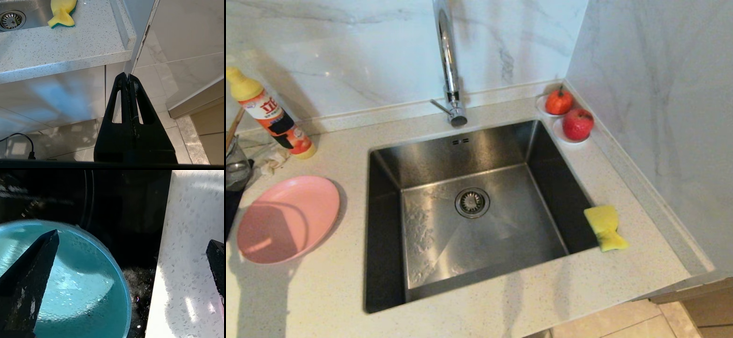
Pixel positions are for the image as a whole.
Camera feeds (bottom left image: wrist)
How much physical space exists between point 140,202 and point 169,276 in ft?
0.220

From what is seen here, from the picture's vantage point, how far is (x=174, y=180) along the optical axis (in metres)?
0.164

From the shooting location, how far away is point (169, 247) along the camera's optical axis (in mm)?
172

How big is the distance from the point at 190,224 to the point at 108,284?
0.084 meters

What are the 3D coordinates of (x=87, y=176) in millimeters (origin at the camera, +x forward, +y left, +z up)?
(160, 20, 62)

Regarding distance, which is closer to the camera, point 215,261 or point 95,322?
point 215,261

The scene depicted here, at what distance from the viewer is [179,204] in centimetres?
16.7

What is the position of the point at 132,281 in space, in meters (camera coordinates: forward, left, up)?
(0.180, -0.018, -0.024)

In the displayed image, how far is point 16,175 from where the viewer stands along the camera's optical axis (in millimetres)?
158

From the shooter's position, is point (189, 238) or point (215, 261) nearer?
point (215, 261)

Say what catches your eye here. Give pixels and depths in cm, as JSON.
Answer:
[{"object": "dark cooktop", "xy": [116, 196], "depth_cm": 16.4}, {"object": "teal bowl", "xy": [88, 296], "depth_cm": 17.4}]

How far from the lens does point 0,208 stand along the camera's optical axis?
6.37 inches

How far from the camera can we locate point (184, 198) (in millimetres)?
166

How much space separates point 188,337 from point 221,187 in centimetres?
13.4

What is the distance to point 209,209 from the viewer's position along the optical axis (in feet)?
0.547

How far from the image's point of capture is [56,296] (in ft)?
0.570
